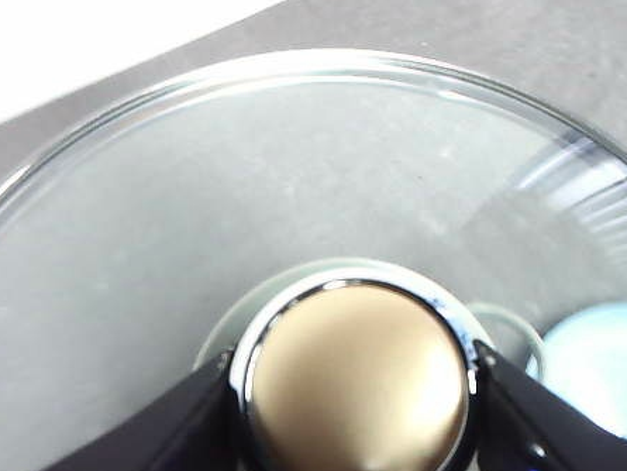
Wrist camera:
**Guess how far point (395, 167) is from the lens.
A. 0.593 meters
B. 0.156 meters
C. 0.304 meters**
A.

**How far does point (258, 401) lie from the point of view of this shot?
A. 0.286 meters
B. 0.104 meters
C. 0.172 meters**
B.

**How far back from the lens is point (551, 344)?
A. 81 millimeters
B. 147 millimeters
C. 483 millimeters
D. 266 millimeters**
C.

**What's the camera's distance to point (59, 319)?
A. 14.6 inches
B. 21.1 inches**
B.

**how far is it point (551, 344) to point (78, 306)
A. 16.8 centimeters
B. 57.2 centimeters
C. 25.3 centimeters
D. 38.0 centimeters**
D.

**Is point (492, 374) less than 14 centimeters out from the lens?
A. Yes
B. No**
A.

